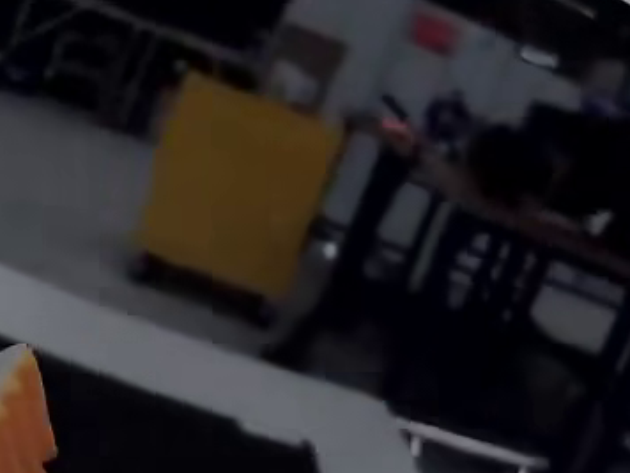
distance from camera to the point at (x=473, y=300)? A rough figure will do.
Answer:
Roughly 4.6 meters.
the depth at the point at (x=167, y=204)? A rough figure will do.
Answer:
Roughly 4.3 meters.
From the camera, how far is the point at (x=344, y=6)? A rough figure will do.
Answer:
Roughly 5.2 meters.
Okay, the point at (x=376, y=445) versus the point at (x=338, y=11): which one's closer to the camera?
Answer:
The point at (x=376, y=445).
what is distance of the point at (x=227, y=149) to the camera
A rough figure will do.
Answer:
Roughly 4.3 meters.
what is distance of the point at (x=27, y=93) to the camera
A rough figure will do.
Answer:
Roughly 6.5 meters.
